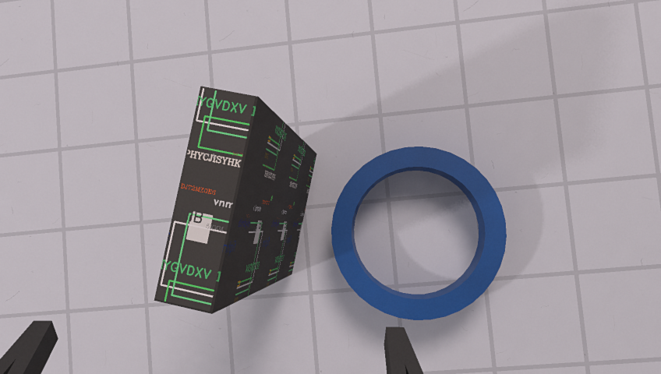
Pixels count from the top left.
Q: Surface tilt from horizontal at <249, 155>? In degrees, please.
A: 89
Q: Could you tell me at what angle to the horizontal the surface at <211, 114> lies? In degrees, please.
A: 0
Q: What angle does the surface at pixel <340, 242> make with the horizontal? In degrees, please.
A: 0
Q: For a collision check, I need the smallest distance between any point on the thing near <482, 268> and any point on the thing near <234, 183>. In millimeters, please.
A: 20
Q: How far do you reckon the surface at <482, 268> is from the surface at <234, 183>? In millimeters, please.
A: 178
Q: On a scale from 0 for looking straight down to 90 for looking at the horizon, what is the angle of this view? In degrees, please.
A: 7
